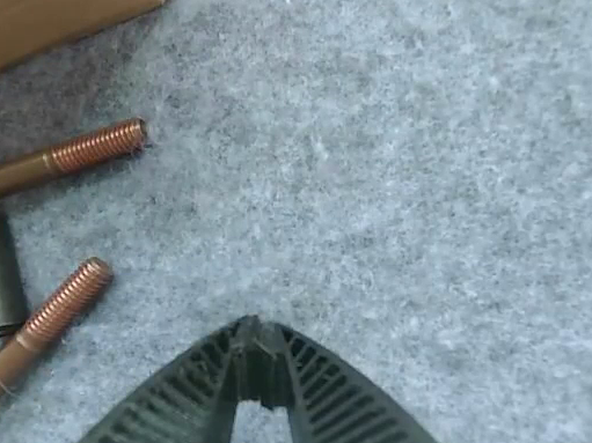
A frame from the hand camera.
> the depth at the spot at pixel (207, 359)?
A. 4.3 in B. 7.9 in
A
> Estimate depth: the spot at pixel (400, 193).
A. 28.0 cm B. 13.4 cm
B
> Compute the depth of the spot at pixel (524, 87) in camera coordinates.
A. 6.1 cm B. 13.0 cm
B
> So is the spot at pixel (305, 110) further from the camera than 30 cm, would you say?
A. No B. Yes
A
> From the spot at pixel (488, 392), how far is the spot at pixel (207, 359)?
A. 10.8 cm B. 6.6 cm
B
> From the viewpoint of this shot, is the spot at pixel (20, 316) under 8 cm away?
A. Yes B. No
B
